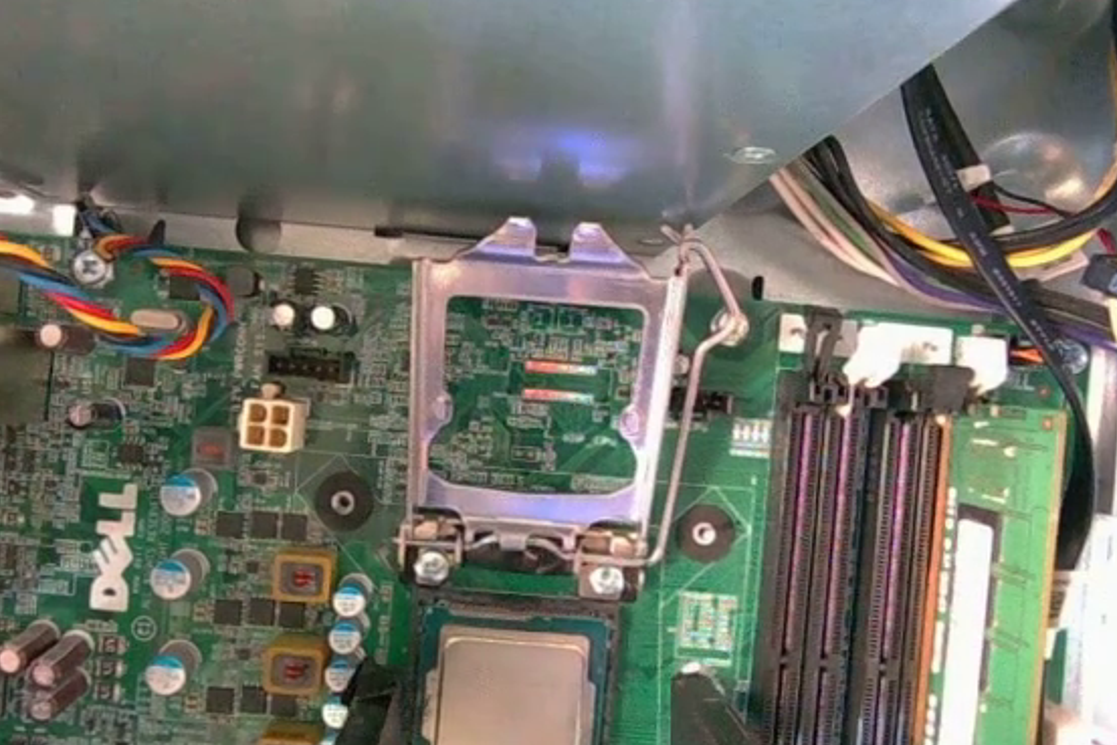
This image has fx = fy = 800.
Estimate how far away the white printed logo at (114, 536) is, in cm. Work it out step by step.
Physical size ≈ 2.5 cm
Endpoints: (108, 611), (119, 492)
Size in pixels = √((119 − 108)² + (611 − 492)²) = 120 px
Depth = focal length × physical size ÷ size in pixels = 800 × 2.5 ÷ 120 = 16.7 cm
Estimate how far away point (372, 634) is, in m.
0.167
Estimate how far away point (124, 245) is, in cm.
14.8
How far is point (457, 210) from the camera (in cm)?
15.0
